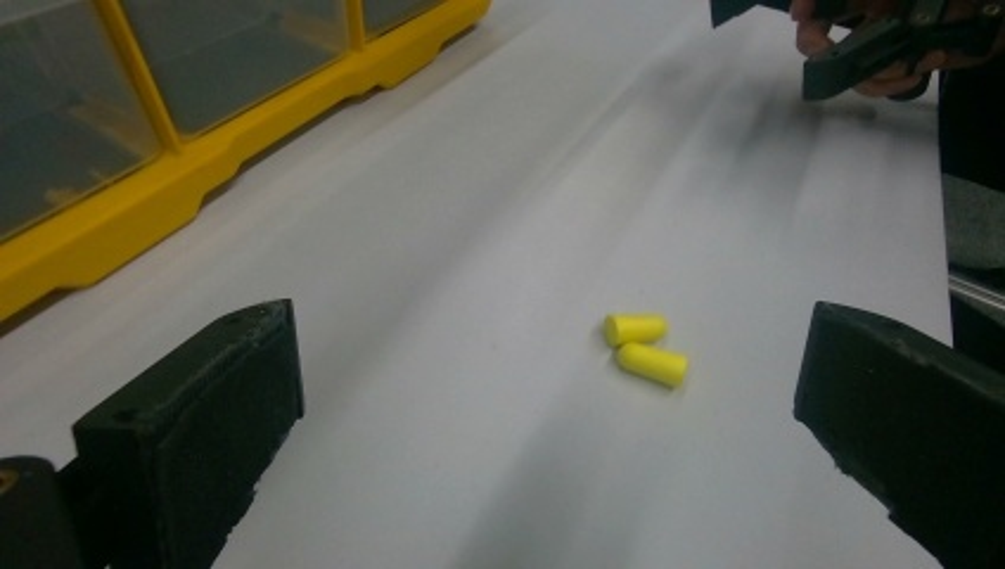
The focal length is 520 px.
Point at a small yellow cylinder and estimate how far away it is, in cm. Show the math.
Location: (657, 363)
Edge pixels: (616, 355), (685, 372)
Span in the image = √((685 − 616)² + (372 − 355)²) = 71 px
Actual span ≈ 2.6 cm
Distance = focal length × actual span ÷ span in the image = 520 × 2.6 ÷ 71 = 19.0 cm
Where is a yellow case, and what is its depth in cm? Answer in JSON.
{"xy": [65, 254], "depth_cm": 18.7}
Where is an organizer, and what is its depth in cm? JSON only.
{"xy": [155, 88], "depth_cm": 19.8}
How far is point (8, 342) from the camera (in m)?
0.183
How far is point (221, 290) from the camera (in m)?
0.206
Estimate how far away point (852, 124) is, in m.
0.342
